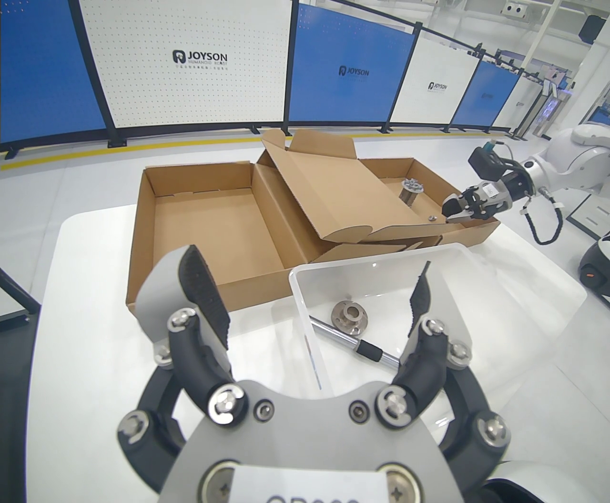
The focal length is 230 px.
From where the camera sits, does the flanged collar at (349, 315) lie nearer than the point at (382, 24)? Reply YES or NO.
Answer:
YES.
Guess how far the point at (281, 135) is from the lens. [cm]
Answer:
Roughly 51.7 cm.
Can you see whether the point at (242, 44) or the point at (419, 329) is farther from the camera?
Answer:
The point at (242, 44).
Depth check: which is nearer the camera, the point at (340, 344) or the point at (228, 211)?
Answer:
The point at (340, 344).
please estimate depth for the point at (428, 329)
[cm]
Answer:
Roughly 8.2 cm.
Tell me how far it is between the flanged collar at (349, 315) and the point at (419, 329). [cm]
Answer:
Roughly 27.2 cm.
